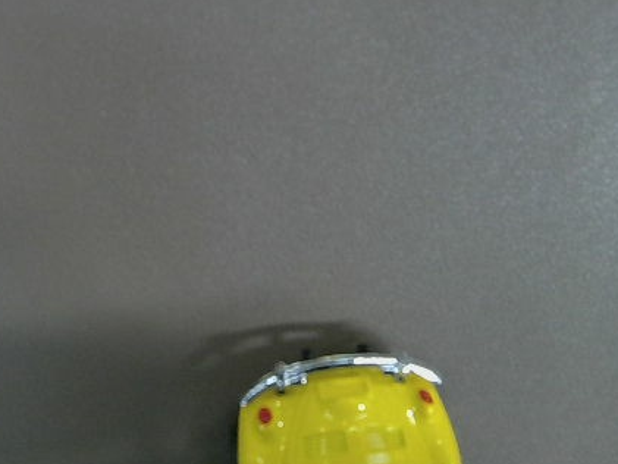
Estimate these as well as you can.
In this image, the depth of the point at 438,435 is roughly 5.3 inches.
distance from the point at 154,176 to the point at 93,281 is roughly 1.1 inches
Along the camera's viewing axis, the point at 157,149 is 6.0 inches out.
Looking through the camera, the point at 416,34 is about 6.1 inches away.
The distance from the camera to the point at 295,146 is 6.2 inches.
